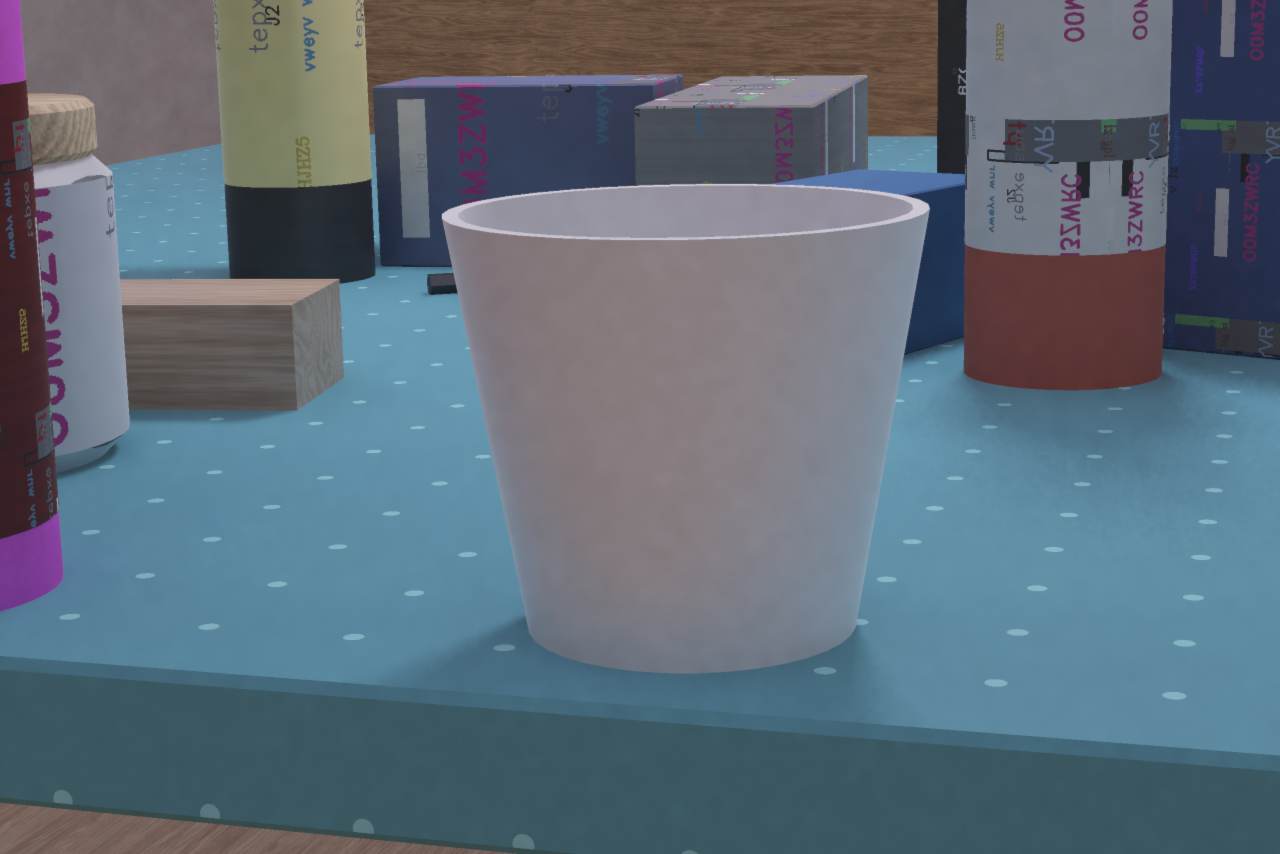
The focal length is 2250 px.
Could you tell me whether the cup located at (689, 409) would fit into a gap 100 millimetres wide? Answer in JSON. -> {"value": true}
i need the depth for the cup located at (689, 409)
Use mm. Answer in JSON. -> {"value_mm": 391}
